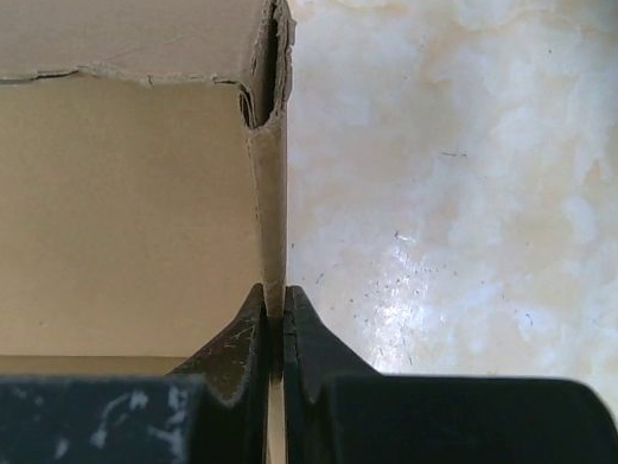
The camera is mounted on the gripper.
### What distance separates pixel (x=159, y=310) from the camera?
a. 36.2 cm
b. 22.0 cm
b

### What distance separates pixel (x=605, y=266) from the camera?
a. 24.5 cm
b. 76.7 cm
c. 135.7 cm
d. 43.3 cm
a

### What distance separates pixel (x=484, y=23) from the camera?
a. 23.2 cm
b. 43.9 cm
a

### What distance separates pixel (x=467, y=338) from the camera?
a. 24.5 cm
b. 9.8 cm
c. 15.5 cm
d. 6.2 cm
a

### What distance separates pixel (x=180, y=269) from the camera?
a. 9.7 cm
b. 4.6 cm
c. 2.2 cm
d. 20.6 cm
d

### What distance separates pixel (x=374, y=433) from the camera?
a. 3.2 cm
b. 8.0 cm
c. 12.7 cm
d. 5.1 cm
a

